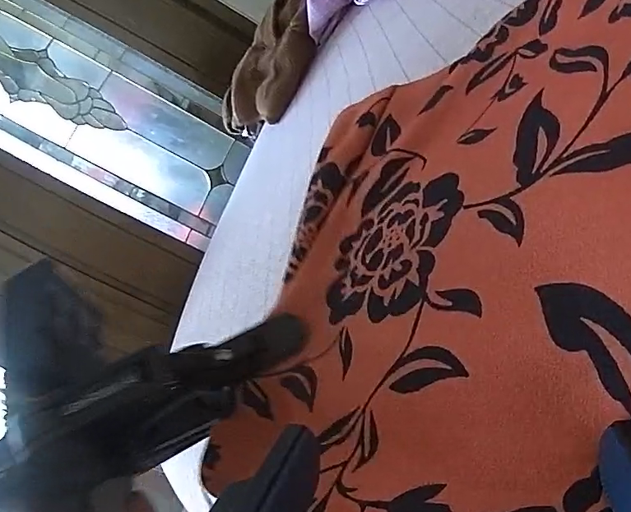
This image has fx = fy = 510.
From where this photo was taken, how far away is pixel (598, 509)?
91 mm, roughly.
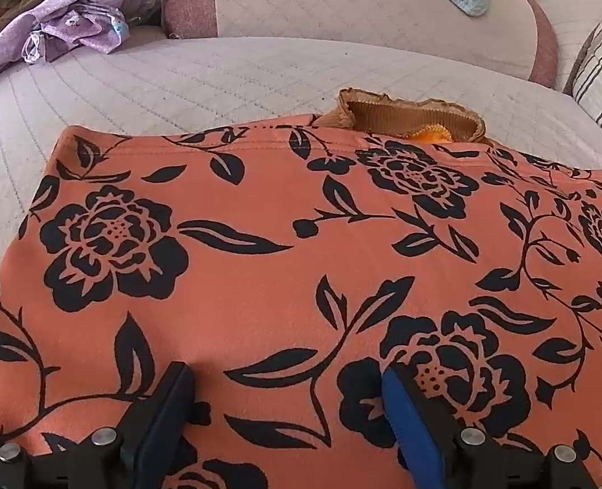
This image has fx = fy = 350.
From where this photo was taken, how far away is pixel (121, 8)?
397 mm, roughly.
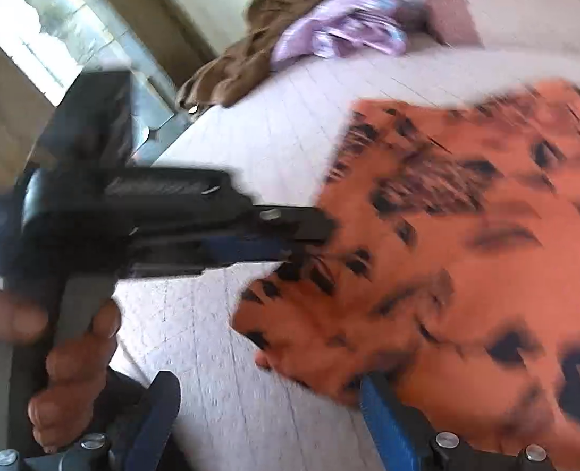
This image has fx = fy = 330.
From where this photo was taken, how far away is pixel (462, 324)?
118 mm, roughly.
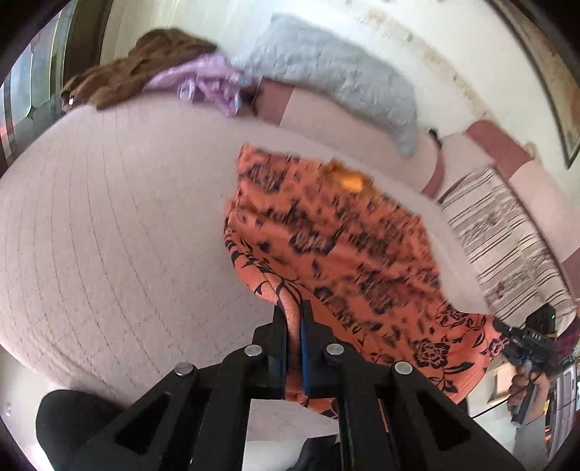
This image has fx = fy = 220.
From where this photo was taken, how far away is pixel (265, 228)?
301 mm, roughly.
